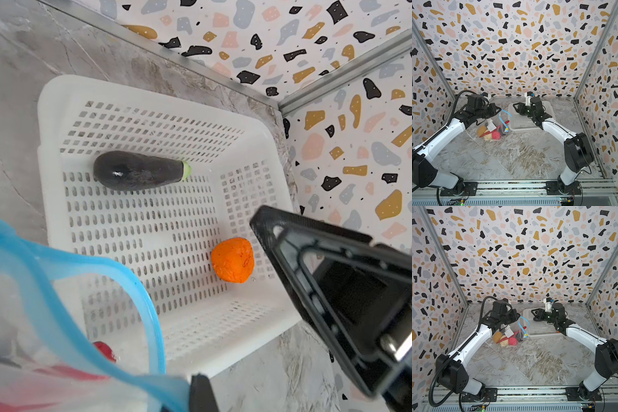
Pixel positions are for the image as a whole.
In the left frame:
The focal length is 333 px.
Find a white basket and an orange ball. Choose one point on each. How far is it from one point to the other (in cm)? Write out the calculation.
White basket: pixel (45, 183), depth ≈ 24.6 cm
Orange ball: pixel (232, 259), depth ≈ 47.0 cm
Offset across the image ≈ 18.9 cm
Depth offset = 47.0 − 24.6 = 22.4 cm
Total distance = √(offset across the image² + depth offset²) = √(18.9² + 22.4²) = 29.3 cm
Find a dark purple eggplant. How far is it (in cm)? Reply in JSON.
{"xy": [139, 172], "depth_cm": 38.7}
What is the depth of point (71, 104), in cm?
29.6
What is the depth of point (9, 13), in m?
0.368
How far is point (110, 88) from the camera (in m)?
0.306
